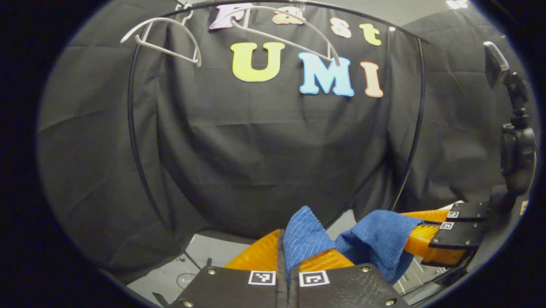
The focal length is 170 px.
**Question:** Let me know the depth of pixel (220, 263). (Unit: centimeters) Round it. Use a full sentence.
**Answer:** Pixel (220, 263) is at a depth of 83 cm.

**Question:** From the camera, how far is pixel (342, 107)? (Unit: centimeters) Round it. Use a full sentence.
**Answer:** Relative to the camera, pixel (342, 107) sits at a depth of 97 cm.

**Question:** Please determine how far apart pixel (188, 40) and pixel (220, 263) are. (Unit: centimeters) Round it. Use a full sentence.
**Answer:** Between pixel (188, 40) and pixel (220, 263), the distance is 160 cm.

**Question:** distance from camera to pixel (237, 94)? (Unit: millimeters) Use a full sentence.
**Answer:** The z-distance from the camera to pixel (237, 94) is 863 mm.

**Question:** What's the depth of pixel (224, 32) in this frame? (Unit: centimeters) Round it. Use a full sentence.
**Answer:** Looking through the camera, pixel (224, 32) is about 80 cm away.

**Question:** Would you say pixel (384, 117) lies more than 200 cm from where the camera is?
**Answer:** no

